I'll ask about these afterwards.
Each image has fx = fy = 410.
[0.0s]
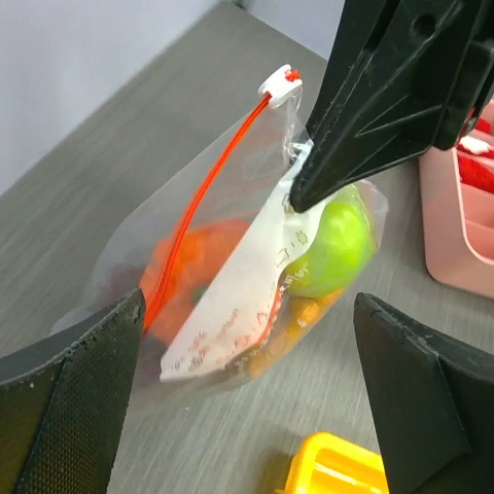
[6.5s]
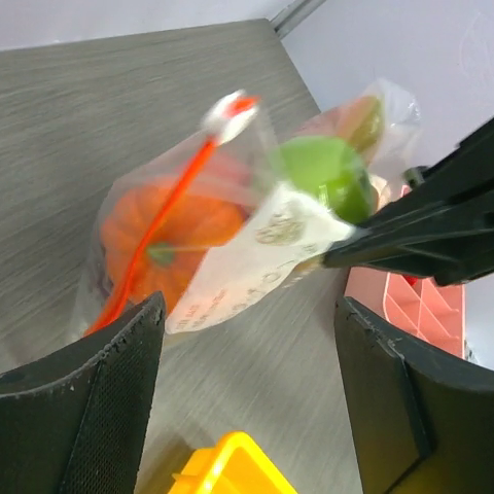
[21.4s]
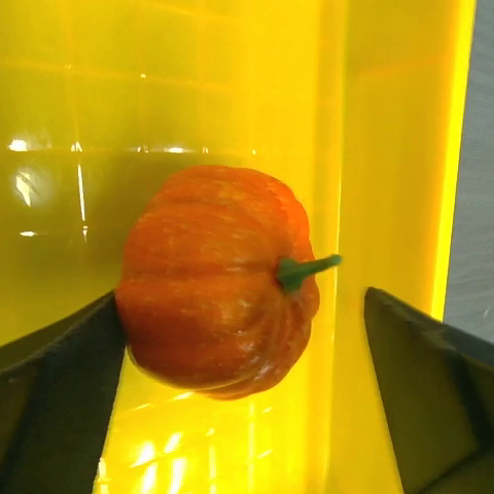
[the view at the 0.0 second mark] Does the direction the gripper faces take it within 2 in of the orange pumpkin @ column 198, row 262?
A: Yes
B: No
A

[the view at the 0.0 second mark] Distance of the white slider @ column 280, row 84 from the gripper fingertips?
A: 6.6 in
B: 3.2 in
B

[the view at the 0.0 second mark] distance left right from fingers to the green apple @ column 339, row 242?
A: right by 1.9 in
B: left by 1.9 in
A

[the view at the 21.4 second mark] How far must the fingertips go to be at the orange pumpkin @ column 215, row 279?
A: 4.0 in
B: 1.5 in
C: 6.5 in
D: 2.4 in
B

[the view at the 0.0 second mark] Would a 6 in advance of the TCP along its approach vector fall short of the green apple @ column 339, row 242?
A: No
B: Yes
A

